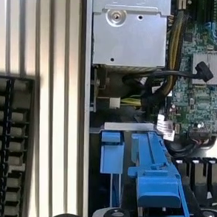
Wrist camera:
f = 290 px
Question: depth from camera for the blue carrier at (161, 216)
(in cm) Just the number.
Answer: 11.6

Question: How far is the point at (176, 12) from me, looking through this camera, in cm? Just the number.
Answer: 31.8

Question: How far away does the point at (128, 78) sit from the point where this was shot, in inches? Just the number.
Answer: 13.9

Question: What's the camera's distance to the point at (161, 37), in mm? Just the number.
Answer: 249

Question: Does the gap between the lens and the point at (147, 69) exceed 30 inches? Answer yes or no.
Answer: no

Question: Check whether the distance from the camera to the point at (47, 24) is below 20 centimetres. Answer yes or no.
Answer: no

